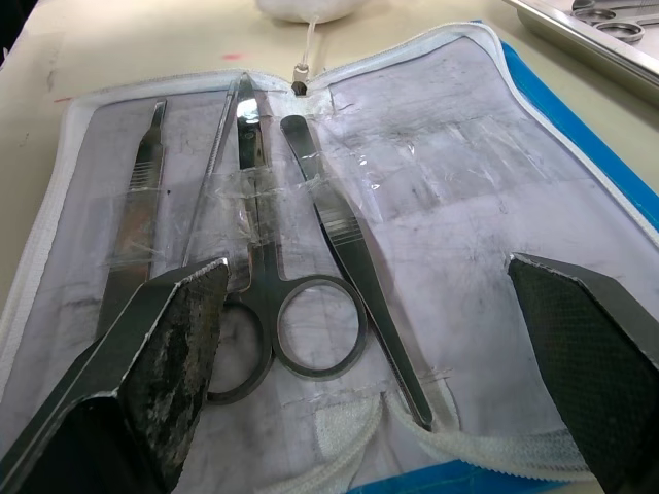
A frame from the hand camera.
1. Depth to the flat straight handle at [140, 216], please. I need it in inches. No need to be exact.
5 in
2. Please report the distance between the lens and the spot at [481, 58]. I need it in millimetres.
156 mm
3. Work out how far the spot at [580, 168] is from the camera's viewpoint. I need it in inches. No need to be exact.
5 in
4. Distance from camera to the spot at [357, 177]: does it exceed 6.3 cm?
yes
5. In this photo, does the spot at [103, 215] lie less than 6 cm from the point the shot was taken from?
no
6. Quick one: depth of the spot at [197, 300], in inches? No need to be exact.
3 in
